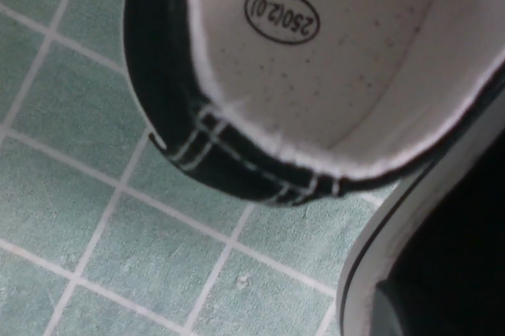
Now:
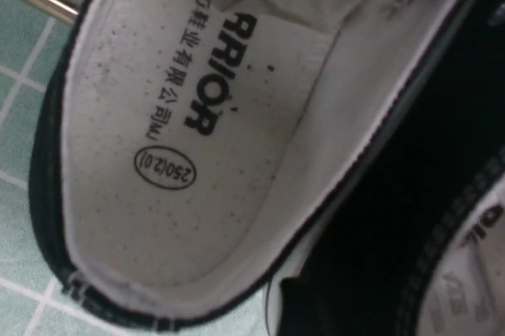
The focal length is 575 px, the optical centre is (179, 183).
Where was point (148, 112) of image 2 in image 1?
out of view
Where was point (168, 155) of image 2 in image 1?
[285, 0]
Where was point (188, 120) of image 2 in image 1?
out of view
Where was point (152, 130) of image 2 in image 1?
out of view
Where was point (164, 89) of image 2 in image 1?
out of view
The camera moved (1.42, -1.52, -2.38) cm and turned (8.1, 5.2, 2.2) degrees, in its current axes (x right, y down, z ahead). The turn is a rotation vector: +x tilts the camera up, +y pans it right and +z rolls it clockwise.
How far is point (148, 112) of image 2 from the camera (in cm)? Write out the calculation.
In image 1: out of view, so can't triangulate
Depth ≈ 15.6 cm
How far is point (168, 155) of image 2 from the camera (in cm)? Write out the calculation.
In image 1: (285, 0)
Lens distortion: small
Without the rotation = (285, 0) rotated by (-8.1, -5.2, -2.2) degrees = (224, 85)
Parallax in y = 85 − 155 = -70 px
Pixels from centre = 85 − 183 = -98 px
Depth = (focal length × move down − pixels from centre × move ahead) ÷ parallax = (575 × (-1.52) − (-98) × (-2.38)) ÷ (-70) = (-874 − 233.24) ÷ (-70) = -1107.24 ÷ (-70) = 15.8 cm
